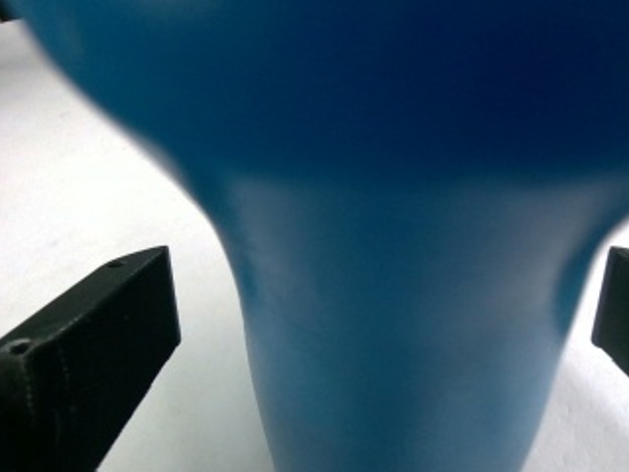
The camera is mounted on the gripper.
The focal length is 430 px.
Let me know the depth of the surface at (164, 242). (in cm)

21.7 centimetres

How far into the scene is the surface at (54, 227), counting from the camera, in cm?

23.4 centimetres

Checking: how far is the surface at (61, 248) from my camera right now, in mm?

222 millimetres

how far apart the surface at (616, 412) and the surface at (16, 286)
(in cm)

25.0 centimetres

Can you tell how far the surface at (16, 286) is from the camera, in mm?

206 millimetres

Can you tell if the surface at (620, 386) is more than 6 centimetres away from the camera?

Yes

